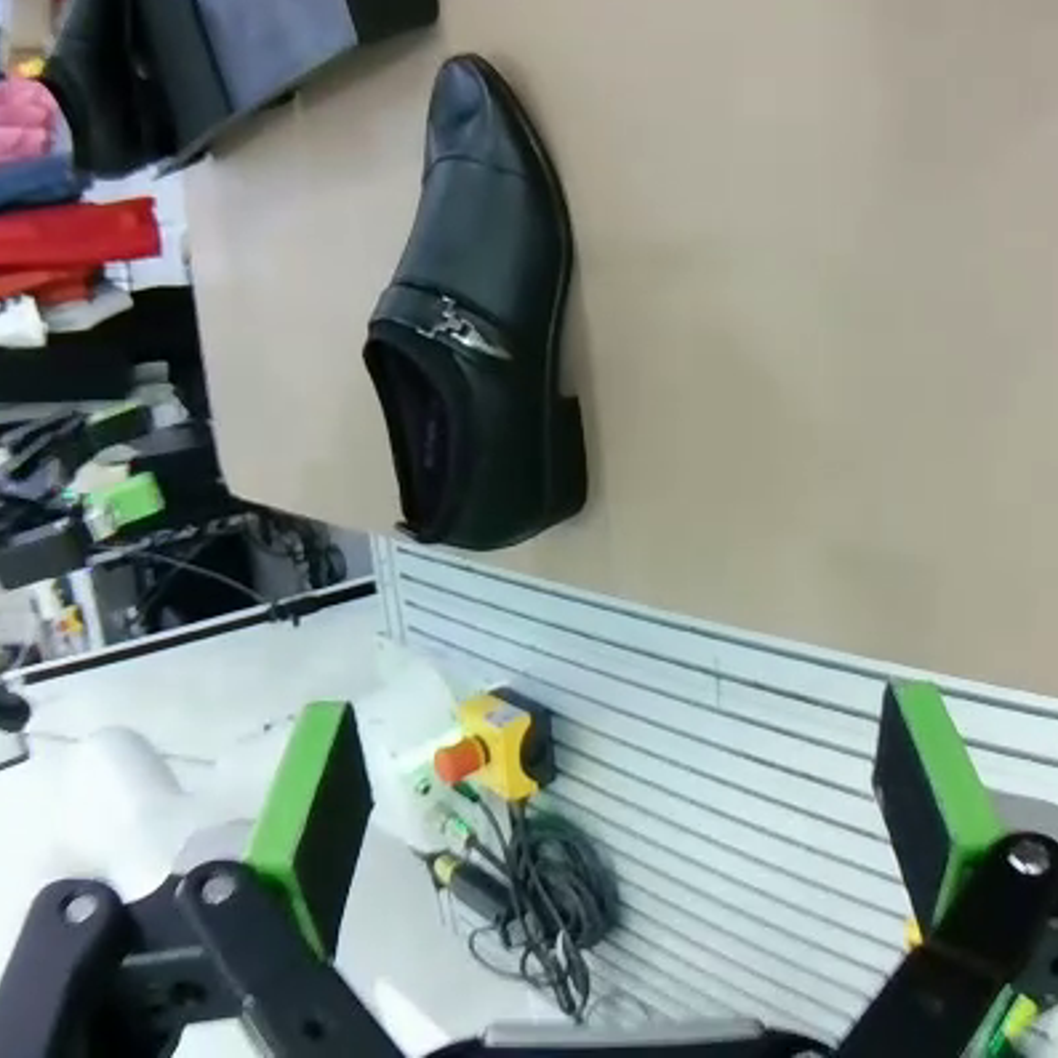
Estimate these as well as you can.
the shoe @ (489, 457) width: 0.101 m.
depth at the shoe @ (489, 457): 0.495 m.
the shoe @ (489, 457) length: 0.273 m.
